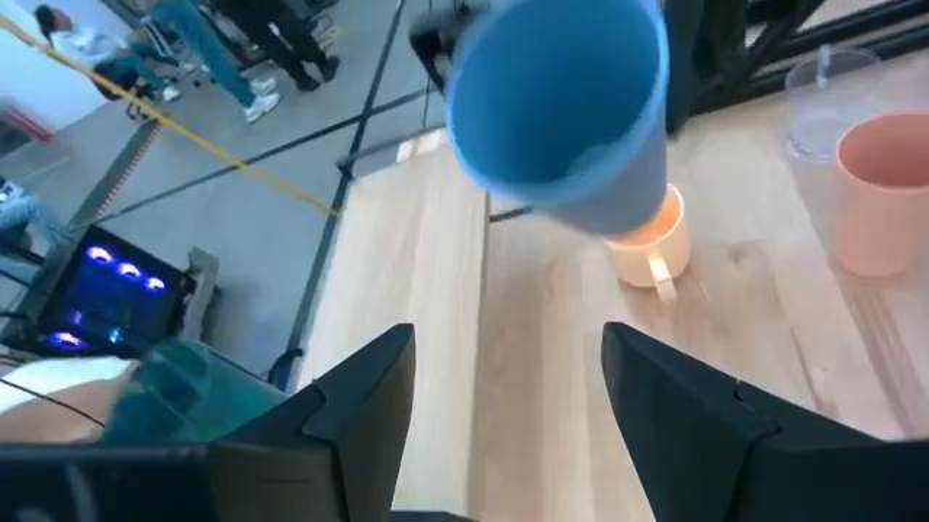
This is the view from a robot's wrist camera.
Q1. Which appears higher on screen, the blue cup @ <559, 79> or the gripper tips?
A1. The blue cup @ <559, 79>.

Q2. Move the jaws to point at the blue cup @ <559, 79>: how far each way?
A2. Right by 2.9 cm and up by 6.2 cm.

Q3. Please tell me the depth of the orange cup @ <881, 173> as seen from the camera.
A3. 37.4 cm.

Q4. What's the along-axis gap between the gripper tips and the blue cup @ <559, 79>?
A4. 12.4 cm.

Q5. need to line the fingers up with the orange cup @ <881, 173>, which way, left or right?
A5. Right.

